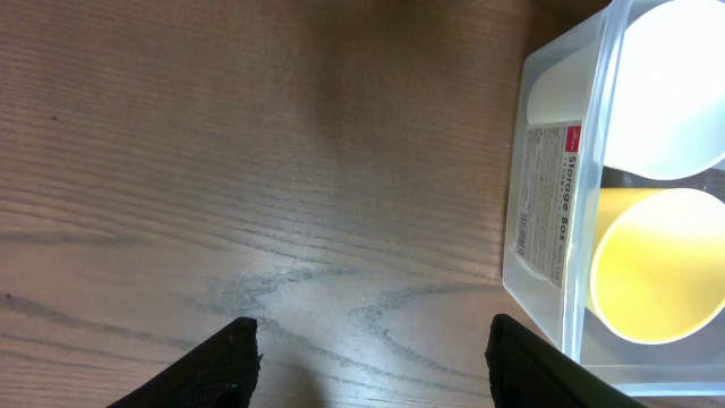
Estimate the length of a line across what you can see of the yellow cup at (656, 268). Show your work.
Physical span ~ 7.8 cm
Edges: (655, 344), (658, 190)
Span in the image = sqrt((658 - 655)**2 + (344 - 190)**2) = 154 px
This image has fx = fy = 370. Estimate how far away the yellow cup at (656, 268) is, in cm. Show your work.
Depth = focal length * physical span / span in the image = 370 * 7.8 / 154 = 18.7 cm
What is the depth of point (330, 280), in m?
0.26
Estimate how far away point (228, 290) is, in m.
0.25
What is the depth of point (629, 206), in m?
0.18
